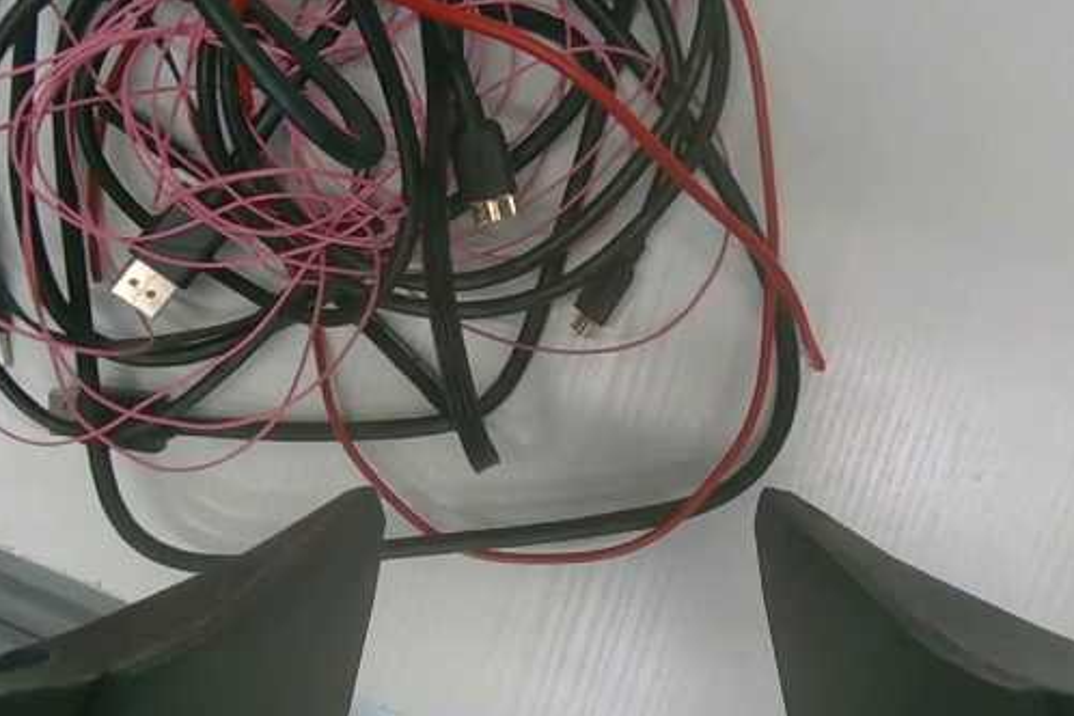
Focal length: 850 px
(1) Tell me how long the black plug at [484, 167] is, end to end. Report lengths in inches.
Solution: Roughly 1 in at its longest.
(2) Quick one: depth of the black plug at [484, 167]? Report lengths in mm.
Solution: The black plug at [484, 167] sits about 237 mm away.
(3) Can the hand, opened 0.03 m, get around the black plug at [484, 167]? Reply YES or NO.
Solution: YES.
